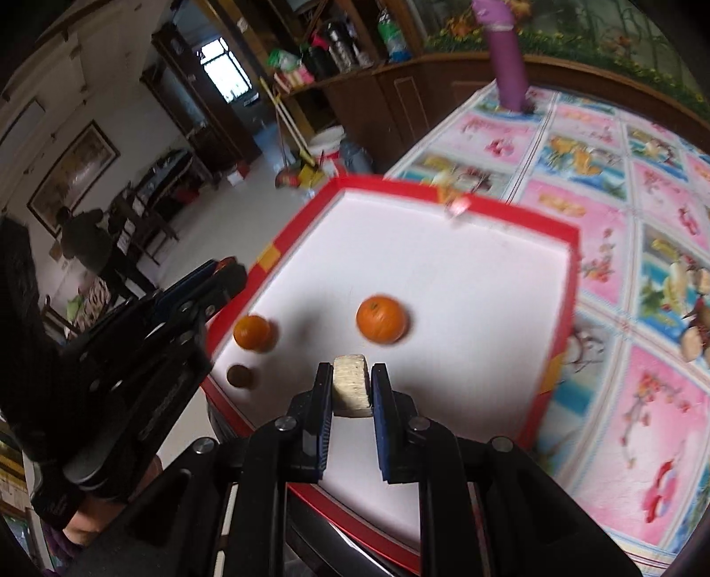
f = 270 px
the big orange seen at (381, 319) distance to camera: 0.17 m
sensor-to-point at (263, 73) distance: 1.38 m
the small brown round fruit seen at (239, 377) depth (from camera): 0.20 m
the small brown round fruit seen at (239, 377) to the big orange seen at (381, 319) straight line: 0.13 m
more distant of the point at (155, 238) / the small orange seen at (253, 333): the point at (155, 238)
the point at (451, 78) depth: 0.91 m
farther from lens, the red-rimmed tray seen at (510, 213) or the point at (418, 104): the point at (418, 104)
